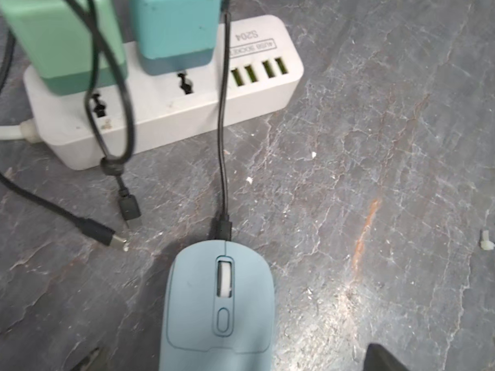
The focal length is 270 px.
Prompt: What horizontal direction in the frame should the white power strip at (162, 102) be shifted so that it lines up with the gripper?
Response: right

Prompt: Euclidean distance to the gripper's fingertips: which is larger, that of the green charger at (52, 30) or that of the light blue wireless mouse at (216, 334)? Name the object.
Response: green charger

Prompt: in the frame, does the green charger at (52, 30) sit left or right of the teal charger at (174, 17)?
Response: left

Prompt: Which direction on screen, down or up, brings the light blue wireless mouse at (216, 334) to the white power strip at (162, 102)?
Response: up

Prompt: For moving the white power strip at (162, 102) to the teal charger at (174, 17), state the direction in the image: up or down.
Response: up

